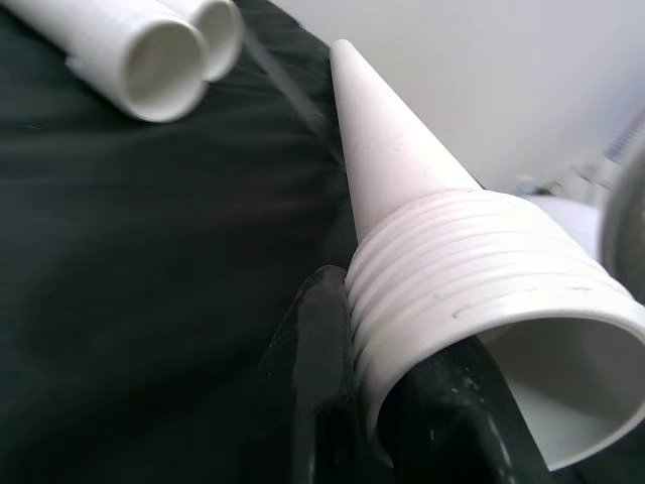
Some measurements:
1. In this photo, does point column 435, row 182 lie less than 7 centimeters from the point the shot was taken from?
no
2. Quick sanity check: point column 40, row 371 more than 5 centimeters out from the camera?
yes
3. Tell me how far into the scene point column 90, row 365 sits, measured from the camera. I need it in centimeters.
Maybe 11.5 centimeters.
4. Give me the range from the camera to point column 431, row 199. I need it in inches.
3.1 inches.
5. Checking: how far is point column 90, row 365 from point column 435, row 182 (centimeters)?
Close to 10.7 centimeters.
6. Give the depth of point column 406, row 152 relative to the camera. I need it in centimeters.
Its depth is about 11.2 centimeters.
